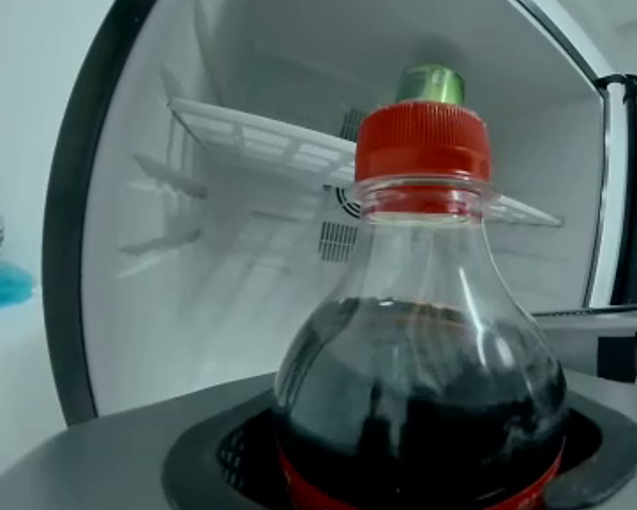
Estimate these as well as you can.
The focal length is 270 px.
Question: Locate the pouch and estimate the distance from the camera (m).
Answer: Not visible

Question: Point to the cola bottle, then give the depth in m.
Answer: (417, 399), 0.067 m

Question: quick q: the red cap under 0.04 m from the cam?
Answer: No

